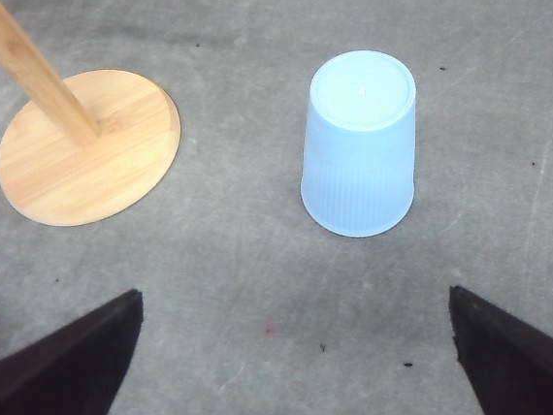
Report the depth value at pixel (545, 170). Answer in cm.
31.7 centimetres
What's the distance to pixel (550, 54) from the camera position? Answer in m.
0.365 metres
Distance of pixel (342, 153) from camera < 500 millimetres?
yep
